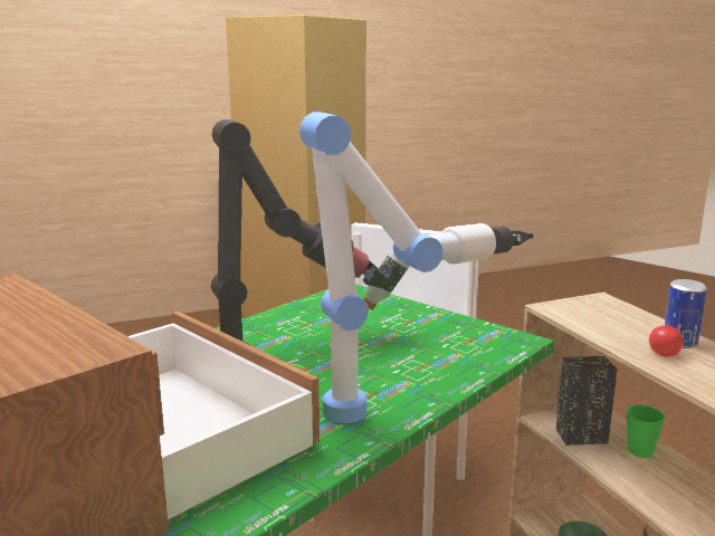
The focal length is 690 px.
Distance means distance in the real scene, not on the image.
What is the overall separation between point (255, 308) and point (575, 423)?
66.67 inches

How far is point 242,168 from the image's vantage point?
1215 mm

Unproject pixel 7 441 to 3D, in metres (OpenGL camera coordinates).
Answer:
(-0.344, -0.171, -0.699)

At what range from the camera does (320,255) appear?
1.311 m

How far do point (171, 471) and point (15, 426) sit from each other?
0.215m

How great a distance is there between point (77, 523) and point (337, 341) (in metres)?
0.440

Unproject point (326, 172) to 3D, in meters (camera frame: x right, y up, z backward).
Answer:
(-0.043, 0.136, -0.981)

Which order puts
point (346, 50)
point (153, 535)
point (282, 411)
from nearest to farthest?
1. point (153, 535)
2. point (282, 411)
3. point (346, 50)

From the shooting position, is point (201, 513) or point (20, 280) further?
point (20, 280)

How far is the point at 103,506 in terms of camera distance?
0.790m

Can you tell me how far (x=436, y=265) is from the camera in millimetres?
1036

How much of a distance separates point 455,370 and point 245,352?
16.02 inches

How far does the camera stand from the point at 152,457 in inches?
32.33

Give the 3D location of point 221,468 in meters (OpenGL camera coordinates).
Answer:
(-0.178, -0.263, -0.915)

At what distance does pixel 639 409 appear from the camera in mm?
1461

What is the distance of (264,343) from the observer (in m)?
1.412

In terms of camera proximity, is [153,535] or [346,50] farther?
[346,50]

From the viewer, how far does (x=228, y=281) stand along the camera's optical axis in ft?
4.073

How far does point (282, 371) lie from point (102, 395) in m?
0.330

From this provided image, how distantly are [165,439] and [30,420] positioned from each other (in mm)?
354

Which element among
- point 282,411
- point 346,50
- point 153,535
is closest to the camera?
point 153,535

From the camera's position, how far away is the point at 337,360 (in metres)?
1.082
